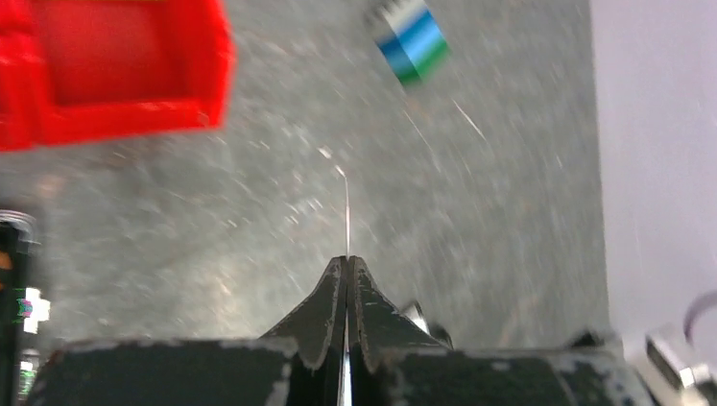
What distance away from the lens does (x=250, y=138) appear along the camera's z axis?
1.229 ft

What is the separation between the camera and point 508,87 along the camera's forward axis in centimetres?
60.9

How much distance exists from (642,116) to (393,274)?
58.2 cm

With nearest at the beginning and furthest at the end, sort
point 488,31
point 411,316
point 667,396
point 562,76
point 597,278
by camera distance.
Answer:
point 667,396 → point 411,316 → point 488,31 → point 562,76 → point 597,278

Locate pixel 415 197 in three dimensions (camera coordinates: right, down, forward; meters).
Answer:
(0.066, -0.007, 0.492)

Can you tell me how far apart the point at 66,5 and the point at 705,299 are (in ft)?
3.039

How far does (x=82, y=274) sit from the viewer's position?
29.5 cm

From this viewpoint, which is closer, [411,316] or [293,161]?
[293,161]

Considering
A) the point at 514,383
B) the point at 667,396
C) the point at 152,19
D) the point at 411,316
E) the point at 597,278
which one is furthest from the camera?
the point at 597,278

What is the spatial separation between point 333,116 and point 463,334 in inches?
12.76

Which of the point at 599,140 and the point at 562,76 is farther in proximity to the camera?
the point at 599,140

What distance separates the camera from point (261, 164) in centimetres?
38.0

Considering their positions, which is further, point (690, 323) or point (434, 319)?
point (690, 323)

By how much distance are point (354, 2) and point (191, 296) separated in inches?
13.30

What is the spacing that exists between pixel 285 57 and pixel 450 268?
0.316 metres

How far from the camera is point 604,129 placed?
79.0 centimetres

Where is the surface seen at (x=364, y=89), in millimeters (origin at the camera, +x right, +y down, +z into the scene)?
(6, -122, 452)

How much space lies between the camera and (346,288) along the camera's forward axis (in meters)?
0.110

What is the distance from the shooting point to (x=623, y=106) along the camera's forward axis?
0.761m

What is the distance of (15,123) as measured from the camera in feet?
0.794

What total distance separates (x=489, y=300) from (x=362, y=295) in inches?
20.18

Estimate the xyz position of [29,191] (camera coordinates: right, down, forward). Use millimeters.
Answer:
(-225, -8, 278)

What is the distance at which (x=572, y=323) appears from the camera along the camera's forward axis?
0.706 meters
